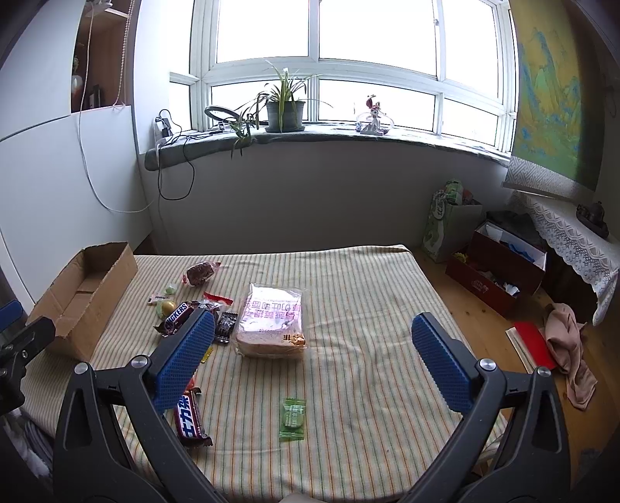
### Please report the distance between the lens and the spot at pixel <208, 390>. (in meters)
~0.225 m

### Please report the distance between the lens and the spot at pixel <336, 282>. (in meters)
~0.395 m

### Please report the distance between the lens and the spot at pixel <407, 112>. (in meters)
~1.324 m

